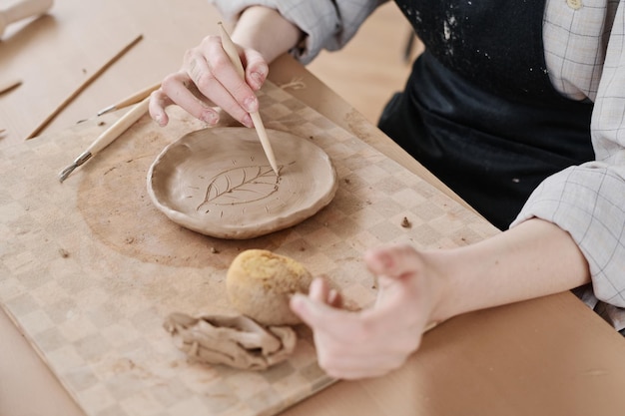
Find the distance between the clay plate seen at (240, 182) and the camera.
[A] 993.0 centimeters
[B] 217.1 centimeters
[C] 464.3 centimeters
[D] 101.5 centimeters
D
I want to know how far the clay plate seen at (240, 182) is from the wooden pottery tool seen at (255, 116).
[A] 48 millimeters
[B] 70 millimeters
B
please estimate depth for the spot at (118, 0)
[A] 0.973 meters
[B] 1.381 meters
B
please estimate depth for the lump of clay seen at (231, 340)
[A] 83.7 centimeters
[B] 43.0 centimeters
A
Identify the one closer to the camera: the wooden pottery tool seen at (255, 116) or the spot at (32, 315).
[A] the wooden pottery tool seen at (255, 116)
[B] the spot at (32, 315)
B
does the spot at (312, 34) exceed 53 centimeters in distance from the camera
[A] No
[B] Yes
B
